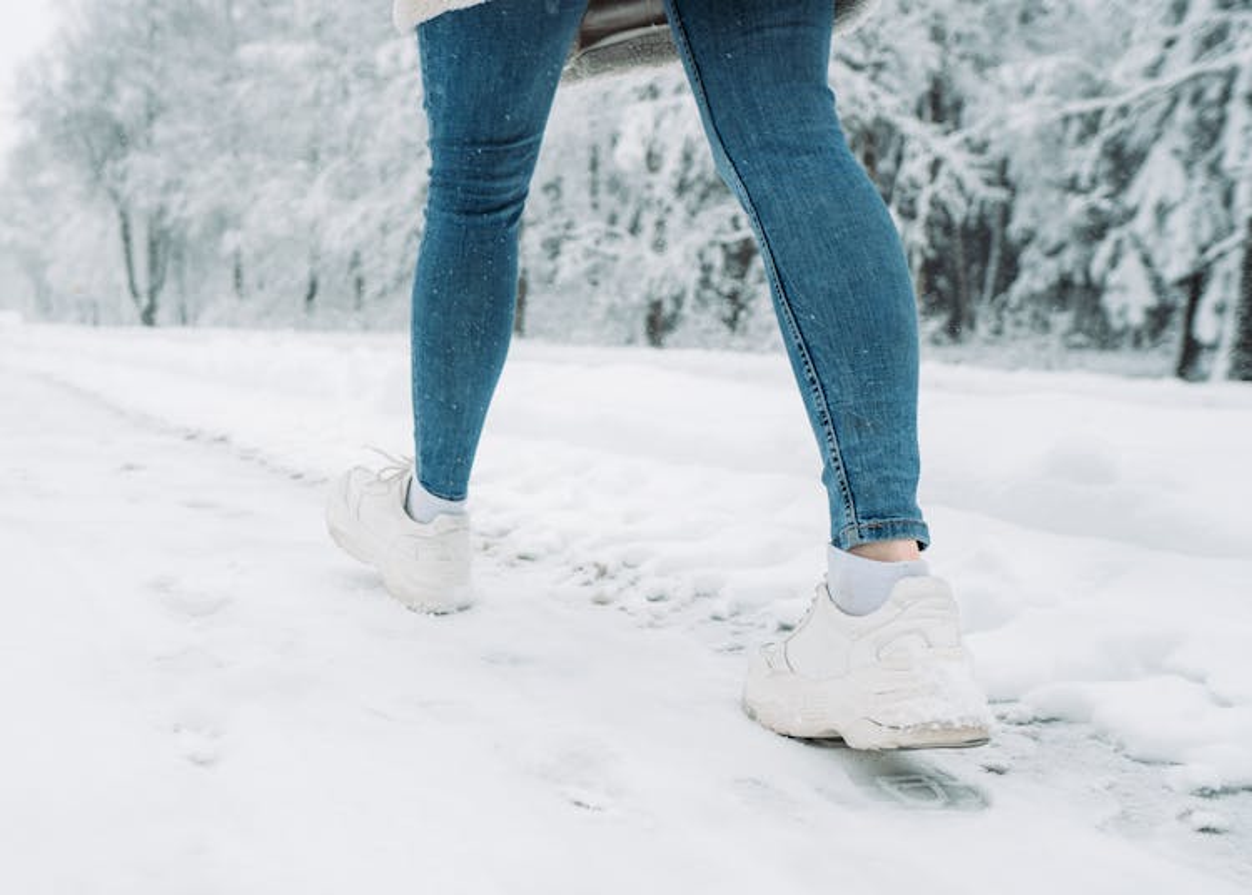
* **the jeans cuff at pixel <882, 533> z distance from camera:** 47 in
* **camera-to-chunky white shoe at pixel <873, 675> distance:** 45 in
